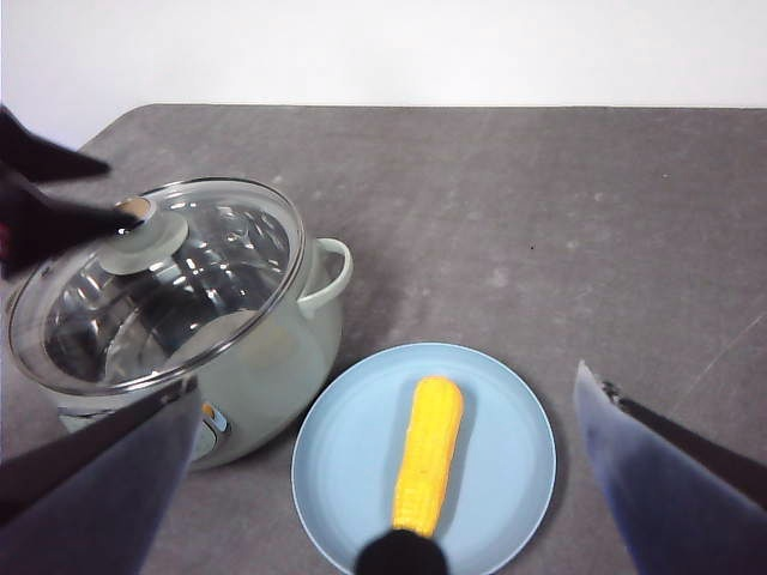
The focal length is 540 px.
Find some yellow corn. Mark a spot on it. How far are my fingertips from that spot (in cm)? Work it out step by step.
Where the fingertips would meet: pixel (392, 390), depth ≈ 13.4 cm
Yellow corn: pixel (438, 401), depth ≈ 41.8 cm
Forward = object depth - fingertip depth = 41.8 - 13.4 = 28.4 cm
Right of the fingertips ≈ 3.5 cm
Down from the fingertips ≈ 6.4 cm
Distance = sqrt(forward^2 + right^2 + down^2) = sqrt(28.4^2 + 3.5^2 + 6.4^2) = 29.3 cm
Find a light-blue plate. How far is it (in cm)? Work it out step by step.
Pixel: (348, 455)
Opposite edges: (294, 457), (555, 460)
Span in pixels = sqrt((555 - 294)^2 + (460 - 457)^2) = 261 px
Actual span ≈ 19.8 cm
Depth = focal length * actual span / span in pixels = 540 * 19.8 / 261 = 41.0 cm
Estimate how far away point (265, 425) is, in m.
0.423
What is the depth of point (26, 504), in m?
0.074
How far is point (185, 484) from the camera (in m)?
0.453
